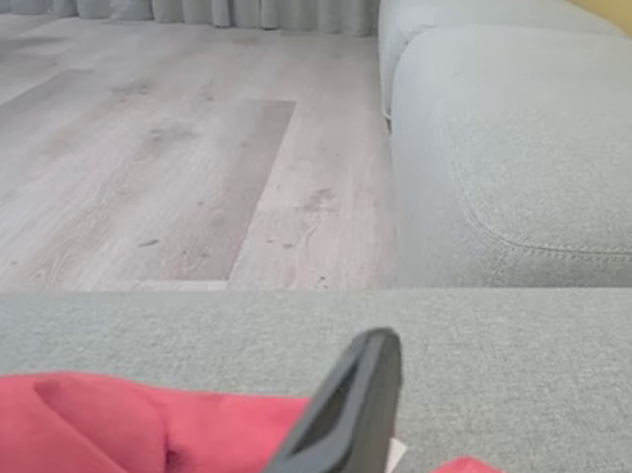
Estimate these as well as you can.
How far into the scene is the spot at (104,70), counting from the camera? Answer: I'd estimate 2.71 meters.
Which has the larger depth value, the spot at (334,92) or the spot at (172,276)? Answer: My answer is the spot at (334,92).
quick q: the spot at (67,40) under 7 meters from the cam? Answer: yes
Estimate how far from the lens the spot at (118,400) is. Answer: Around 0.21 meters.
